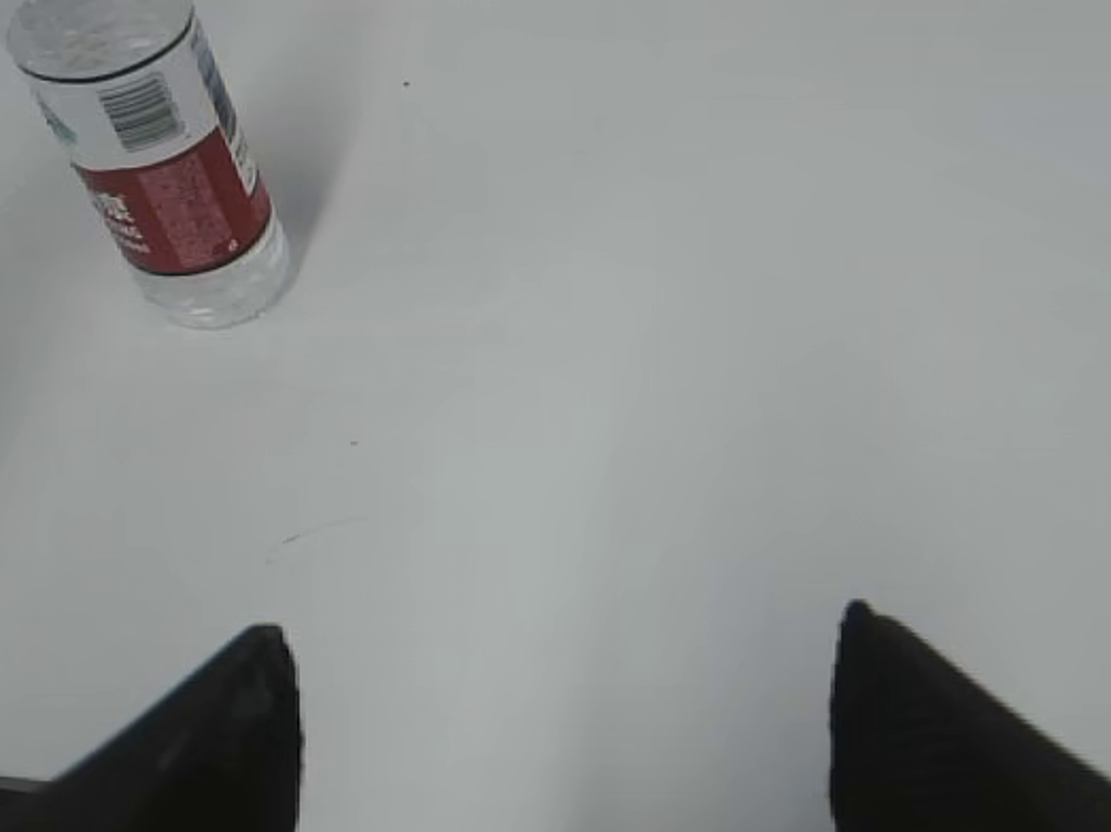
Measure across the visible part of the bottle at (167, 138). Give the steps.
True size ≈ 5.9 cm
Edges: (78, 177), (234, 110)
Size in the image = √((234 - 78)² + (177 - 110)²) = 170 px
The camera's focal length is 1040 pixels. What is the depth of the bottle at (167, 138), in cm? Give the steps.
Depth = focal length × true size / size in the image = 1040 × 5.9 / 170 = 36.1 cm
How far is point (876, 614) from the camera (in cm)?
33.6
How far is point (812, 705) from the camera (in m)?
0.33
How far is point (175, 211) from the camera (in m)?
0.38
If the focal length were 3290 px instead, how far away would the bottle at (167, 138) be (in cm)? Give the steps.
Depth = focal length × true size / size in the image = 3290 × 5.9 / 170 = 114.2 cm
